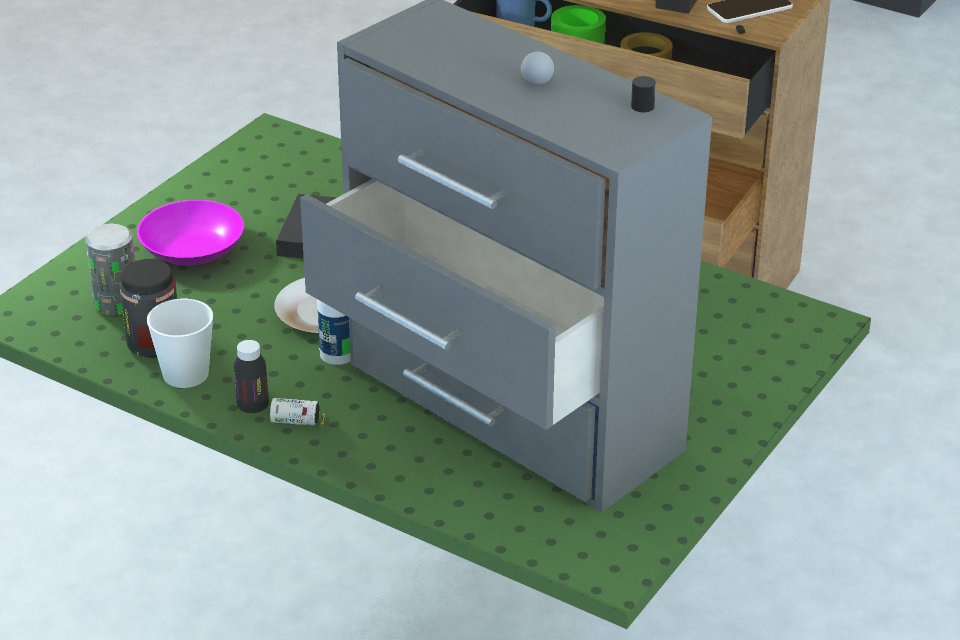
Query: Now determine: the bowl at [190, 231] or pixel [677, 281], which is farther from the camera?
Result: the bowl at [190, 231]
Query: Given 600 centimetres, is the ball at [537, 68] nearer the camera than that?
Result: yes
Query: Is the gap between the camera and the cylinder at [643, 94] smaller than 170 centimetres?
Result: no
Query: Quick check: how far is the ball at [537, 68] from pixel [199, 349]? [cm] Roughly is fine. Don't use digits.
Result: sixty-five centimetres
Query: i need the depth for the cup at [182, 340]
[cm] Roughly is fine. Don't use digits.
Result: two hundred seventy-three centimetres
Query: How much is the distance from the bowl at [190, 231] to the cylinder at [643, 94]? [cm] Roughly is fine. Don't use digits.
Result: ninety-seven centimetres
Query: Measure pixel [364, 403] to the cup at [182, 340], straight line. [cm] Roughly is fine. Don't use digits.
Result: twenty-six centimetres
